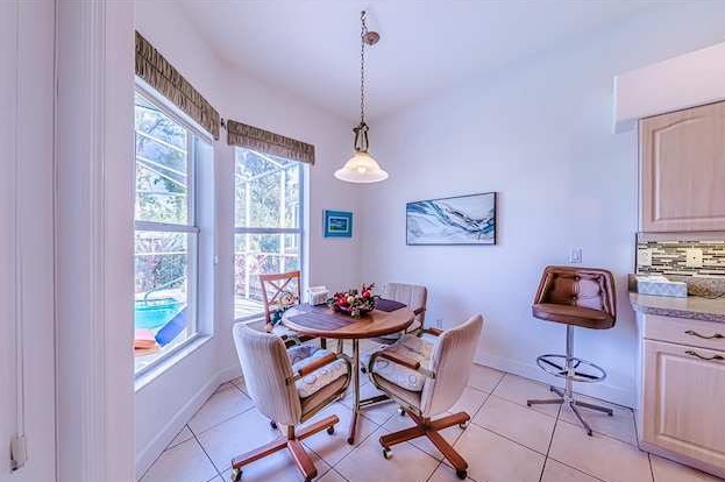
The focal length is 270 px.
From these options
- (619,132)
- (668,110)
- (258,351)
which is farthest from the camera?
(619,132)

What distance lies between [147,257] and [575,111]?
3565 mm

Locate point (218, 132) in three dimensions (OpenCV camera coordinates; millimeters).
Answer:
(-1273, -960, 2366)

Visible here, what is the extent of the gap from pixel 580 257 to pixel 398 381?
1.92 metres

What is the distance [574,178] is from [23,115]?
10.4 ft

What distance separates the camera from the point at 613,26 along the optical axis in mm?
2188

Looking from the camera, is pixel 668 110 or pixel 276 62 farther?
pixel 276 62

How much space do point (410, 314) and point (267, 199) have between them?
2016 millimetres

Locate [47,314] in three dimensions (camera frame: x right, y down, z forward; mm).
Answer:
(-794, 186, 669)

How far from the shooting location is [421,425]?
1.79 m

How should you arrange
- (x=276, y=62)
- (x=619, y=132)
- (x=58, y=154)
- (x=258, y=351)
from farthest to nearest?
(x=276, y=62) → (x=619, y=132) → (x=258, y=351) → (x=58, y=154)

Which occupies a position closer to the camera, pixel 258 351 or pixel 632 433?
pixel 258 351

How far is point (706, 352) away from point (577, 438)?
899 millimetres

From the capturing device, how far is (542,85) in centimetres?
252

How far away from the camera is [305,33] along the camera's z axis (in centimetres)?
221

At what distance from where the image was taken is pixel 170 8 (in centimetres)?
179

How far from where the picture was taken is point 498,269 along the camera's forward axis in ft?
9.03

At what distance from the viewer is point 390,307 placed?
2.23 metres

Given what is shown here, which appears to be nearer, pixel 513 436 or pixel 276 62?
pixel 513 436

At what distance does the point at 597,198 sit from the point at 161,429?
3638 millimetres

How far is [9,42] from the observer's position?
0.59 metres

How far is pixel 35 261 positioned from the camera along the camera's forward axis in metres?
0.64

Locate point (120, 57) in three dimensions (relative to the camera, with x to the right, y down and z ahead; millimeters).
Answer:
(-696, -527, 769)
